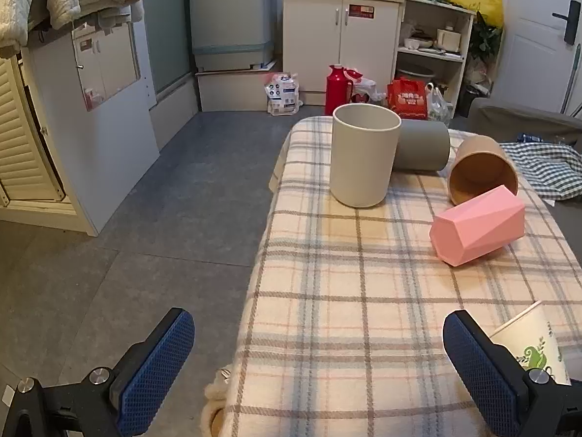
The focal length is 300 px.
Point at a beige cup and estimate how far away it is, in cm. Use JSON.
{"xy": [366, 131], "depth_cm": 27.4}
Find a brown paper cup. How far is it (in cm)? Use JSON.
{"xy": [480, 167], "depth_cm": 35.1}
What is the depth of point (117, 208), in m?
1.106
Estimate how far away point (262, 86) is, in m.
1.740
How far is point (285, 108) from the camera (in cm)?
177.0
